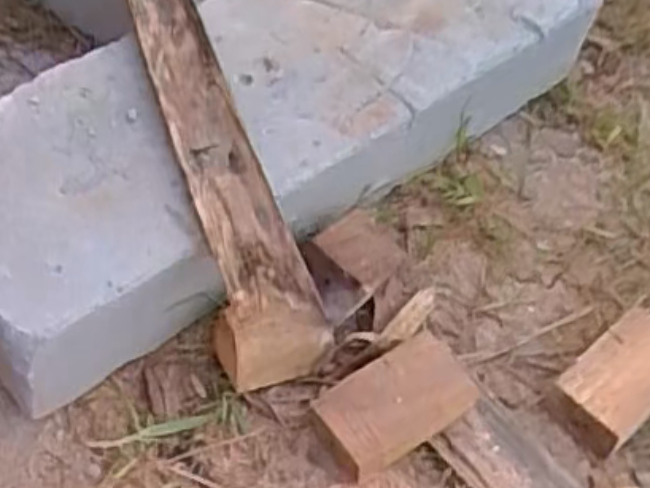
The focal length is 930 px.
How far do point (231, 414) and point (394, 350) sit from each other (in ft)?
0.41

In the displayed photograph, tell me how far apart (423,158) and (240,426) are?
277mm

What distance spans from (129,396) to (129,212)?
134 millimetres

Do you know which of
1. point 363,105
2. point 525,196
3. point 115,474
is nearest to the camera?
point 115,474

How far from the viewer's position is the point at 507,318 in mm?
732

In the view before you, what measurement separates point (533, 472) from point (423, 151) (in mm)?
270

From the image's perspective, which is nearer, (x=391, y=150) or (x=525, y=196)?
(x=391, y=150)

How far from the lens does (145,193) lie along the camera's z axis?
64.0 centimetres

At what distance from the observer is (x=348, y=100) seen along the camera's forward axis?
711mm

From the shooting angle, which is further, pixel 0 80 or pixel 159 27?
pixel 0 80

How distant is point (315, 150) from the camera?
0.68 meters

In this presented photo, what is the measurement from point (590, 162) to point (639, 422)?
26.0cm

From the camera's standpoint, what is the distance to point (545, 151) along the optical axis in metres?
0.84

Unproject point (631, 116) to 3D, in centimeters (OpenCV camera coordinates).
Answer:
(27.1, -11.3, 86.7)

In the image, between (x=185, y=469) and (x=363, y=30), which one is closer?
(x=185, y=469)

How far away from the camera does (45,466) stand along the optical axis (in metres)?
0.62

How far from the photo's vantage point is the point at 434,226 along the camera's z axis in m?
0.77

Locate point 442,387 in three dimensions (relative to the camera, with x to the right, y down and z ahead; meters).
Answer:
(0.079, 0.096, 0.636)

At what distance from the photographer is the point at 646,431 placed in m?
0.68

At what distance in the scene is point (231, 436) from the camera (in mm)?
646

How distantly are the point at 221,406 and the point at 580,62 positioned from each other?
477 millimetres

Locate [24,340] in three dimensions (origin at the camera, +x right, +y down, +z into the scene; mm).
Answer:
(-186, 60, 563)

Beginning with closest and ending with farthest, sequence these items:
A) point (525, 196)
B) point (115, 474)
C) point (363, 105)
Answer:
point (115, 474) → point (363, 105) → point (525, 196)
